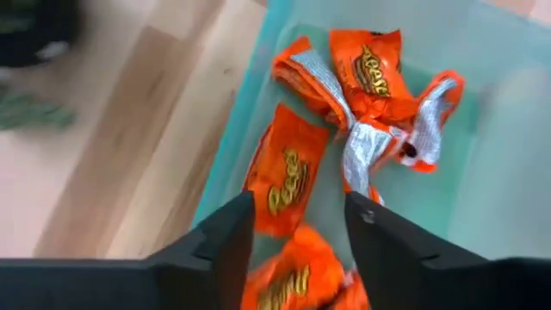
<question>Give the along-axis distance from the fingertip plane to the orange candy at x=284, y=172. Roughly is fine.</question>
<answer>About 6 cm</answer>
